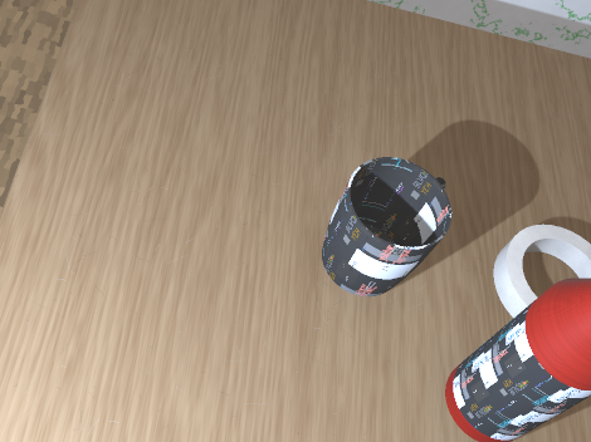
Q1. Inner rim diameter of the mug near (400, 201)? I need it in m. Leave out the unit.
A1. 0.079

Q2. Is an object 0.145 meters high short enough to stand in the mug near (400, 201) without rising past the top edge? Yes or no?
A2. No

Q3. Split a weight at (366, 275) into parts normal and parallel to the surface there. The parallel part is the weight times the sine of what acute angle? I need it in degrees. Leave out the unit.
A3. 86

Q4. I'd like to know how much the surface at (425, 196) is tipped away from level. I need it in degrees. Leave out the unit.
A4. 89

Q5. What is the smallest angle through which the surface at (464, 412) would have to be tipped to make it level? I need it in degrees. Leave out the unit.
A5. 90

